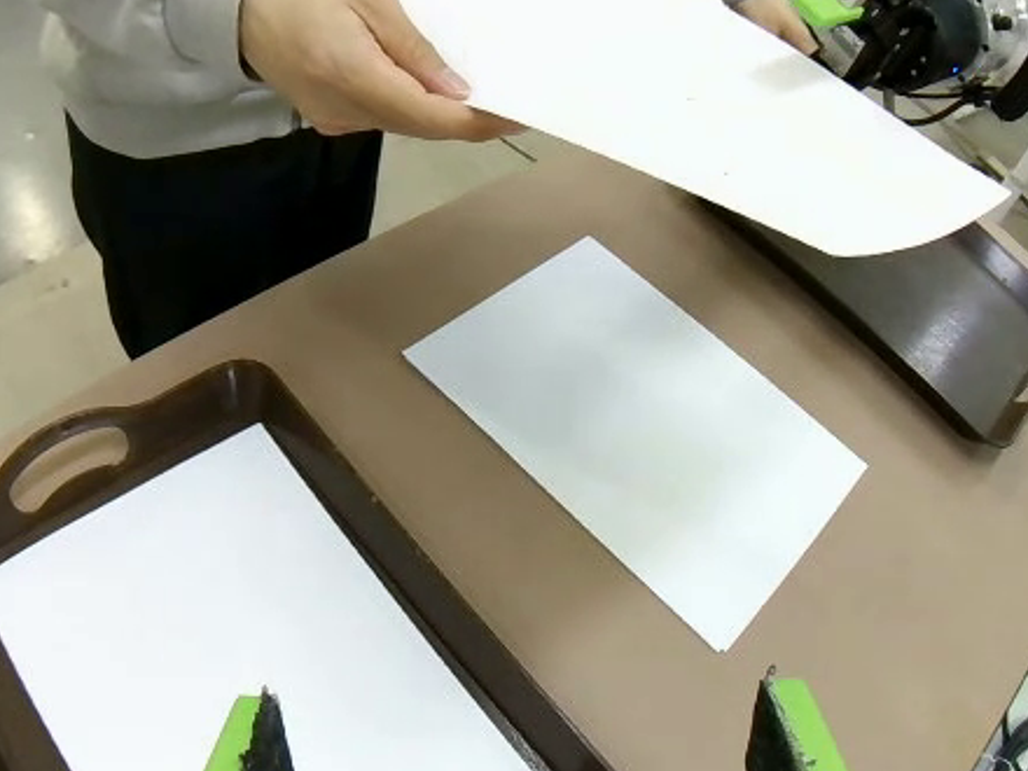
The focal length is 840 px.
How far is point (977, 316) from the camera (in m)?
0.739
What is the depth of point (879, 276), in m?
0.735
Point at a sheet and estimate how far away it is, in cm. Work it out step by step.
Pixel: (669, 447)
Endpoints: (505, 288), (796, 563)
Size in pixels = sqrt((796 - 505)**2 + (563 - 288)**2) = 400 px
Physical size ~ 29.7 cm
Depth = focal length * physical size / size in pixels = 840 * 29.7 / 400 = 62.4 cm
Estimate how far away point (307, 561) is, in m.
0.489
